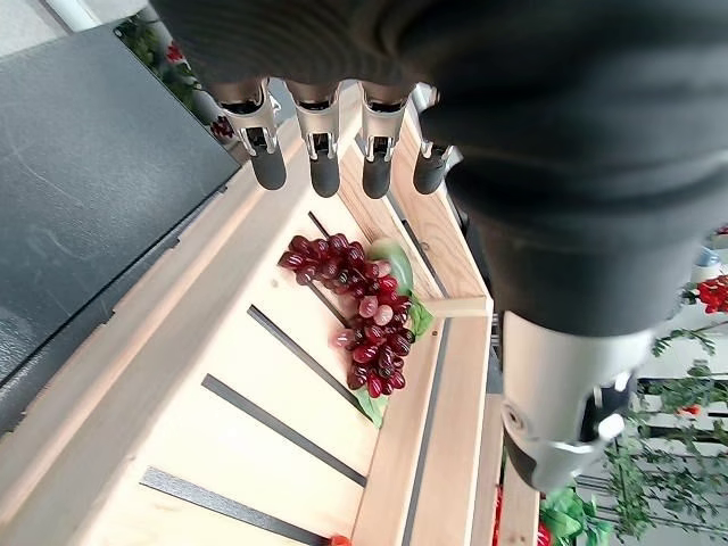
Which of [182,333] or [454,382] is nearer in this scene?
[182,333]

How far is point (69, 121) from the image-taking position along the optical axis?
24.7cm

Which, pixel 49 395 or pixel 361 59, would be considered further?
pixel 49 395

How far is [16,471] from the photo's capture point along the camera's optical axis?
16.5 centimetres

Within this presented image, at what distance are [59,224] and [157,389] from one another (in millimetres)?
150

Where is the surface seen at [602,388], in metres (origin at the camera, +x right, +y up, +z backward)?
(0.048, -0.020, -0.074)

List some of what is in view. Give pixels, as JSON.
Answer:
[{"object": "grapes", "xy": [364, 306]}]

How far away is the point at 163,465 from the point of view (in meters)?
0.250

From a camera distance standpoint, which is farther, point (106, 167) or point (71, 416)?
point (106, 167)

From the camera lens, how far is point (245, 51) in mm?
72

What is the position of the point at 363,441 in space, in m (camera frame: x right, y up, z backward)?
(-0.011, -0.184, -0.441)

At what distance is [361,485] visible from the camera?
0.432 meters

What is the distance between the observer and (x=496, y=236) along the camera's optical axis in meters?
0.065

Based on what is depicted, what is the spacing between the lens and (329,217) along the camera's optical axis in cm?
43.8

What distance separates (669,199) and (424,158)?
0.434ft

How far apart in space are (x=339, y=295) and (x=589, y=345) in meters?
0.372

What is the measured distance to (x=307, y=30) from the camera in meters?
0.063

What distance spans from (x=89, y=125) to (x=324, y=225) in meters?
0.230
